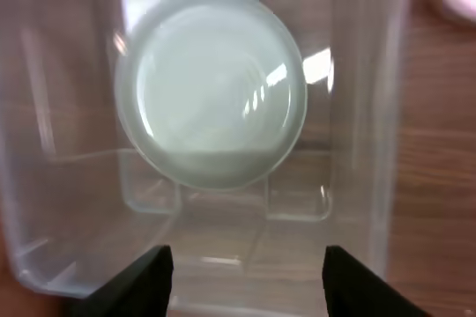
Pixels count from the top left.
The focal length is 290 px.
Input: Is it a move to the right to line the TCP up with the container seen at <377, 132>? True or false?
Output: True
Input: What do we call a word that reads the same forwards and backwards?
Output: A word that reads the same both ways is called a palindrome.
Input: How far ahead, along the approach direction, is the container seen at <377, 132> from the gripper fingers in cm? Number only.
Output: 19.9
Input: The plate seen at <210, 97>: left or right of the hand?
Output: left
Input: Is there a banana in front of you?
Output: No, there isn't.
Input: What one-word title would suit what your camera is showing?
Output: Tableware
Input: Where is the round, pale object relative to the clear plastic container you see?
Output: The round, pale object is inside the clear plastic container.
